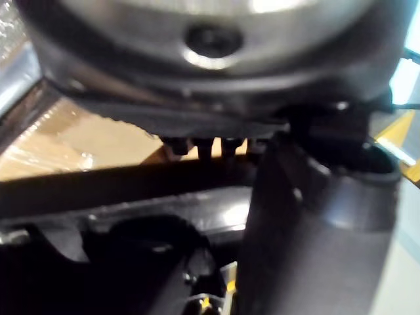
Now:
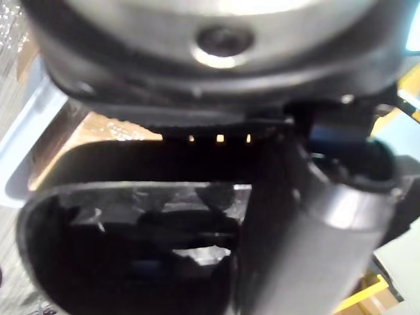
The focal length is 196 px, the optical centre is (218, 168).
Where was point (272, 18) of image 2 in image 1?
moved
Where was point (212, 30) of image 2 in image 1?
moved
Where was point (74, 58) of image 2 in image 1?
moved
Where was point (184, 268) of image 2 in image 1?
out of view
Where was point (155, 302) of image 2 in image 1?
out of view
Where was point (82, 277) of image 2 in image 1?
out of view
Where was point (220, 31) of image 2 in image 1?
moved
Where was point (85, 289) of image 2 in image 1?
out of view
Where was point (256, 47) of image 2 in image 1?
moved
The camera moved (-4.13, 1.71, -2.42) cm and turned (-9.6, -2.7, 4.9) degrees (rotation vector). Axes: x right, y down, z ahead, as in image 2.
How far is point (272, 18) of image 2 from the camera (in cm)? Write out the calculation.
Match in image 1: it moved, so can't triangulate
Estimated depth ~ 3.8 cm
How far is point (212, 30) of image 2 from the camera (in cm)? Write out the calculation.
Match in image 1: it moved, so can't triangulate
Estimated depth ~ 4.0 cm
